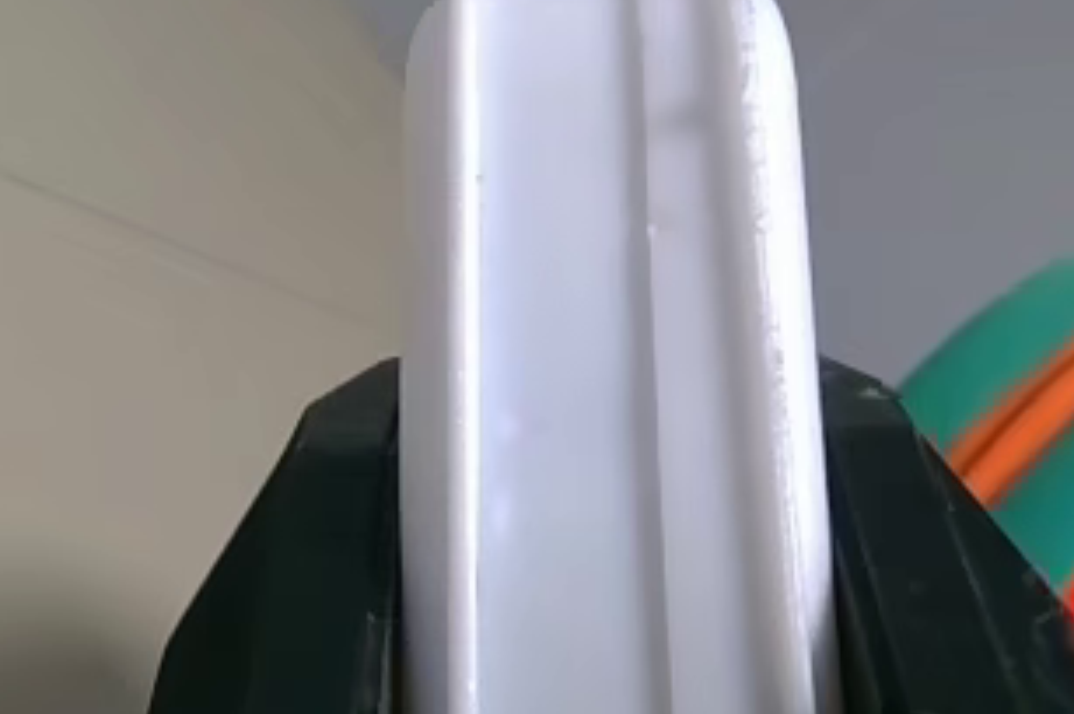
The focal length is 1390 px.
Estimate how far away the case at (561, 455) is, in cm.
9.0
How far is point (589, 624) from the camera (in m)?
0.086
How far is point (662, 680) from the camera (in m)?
0.084
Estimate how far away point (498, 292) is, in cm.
9.4
